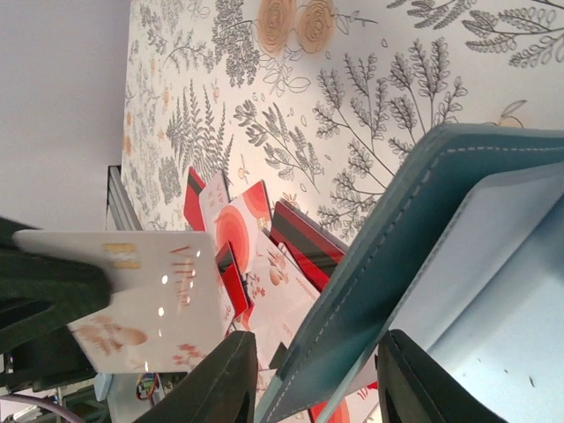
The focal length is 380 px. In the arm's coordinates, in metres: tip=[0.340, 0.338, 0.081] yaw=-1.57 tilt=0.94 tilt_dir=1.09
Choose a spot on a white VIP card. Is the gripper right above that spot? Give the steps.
White VIP card: pixel (152, 334)
Where the gripper would land: (453, 305)
Offset right in the picture ≈ -0.069 m
Offset up in the picture ≈ -0.012 m
Picture right, in the arm's axes = (cos(yaw), sin(yaw)) = (cos(-1.57), sin(-1.57)) = (0.001, -1.000)
Picture up, in the arm's axes = (-sin(yaw), cos(yaw)) = (1.000, 0.001)
Move = offset right · picture right + offset up · picture up = -0.069 · (0.001, -1.000) + (-0.012) · (1.000, 0.001) = (-0.012, 0.069) m
New position = tip + move = (0.340, 0.338) + (-0.012, 0.069) = (0.328, 0.407) m
Distance to move = √((-0.012)² + 0.069²) = 0.070 m
Lined up (within 0.02 m)? 0.070 ≥ 0.02, so no
